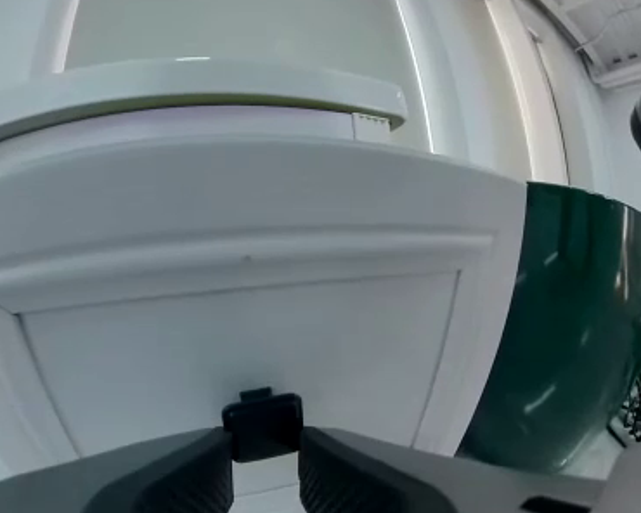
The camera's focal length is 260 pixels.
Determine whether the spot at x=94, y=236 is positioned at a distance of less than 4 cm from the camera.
no
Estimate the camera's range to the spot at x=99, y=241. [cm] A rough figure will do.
Around 7 cm.
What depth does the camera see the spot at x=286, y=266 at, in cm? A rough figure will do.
That's 9 cm.
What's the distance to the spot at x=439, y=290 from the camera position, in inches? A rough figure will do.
That's 5 in.
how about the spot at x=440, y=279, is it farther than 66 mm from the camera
yes
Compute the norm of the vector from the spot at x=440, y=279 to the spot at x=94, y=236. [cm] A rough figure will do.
14 cm or so.
